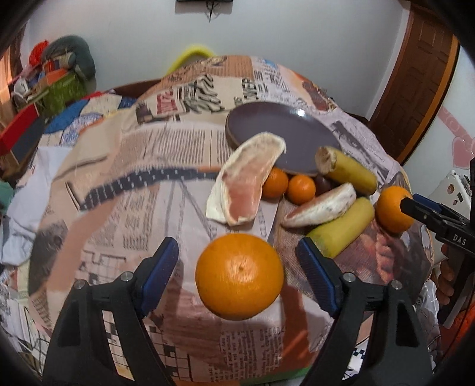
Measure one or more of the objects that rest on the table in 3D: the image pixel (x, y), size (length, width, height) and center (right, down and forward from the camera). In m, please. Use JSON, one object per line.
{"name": "orange fruit", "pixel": [238, 276], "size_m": [0.057, 0.056, 0.041], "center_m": [-0.001, 0.061, 0.119]}
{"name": "pomelo slice", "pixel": [331, 205], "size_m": [0.080, 0.027, 0.040], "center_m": [0.085, 0.020, 0.169]}
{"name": "pomelo slice", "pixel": [234, 199], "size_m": [0.107, 0.051, 0.039], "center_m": [0.010, -0.020, 0.187]}

